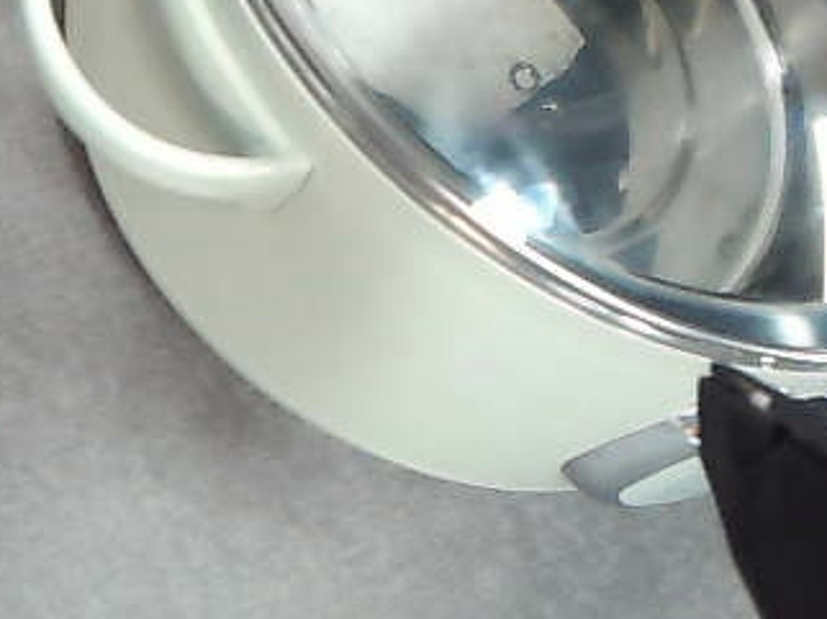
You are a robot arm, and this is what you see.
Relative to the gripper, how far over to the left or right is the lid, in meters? Right: 0.135 metres
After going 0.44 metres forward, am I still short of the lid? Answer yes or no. No
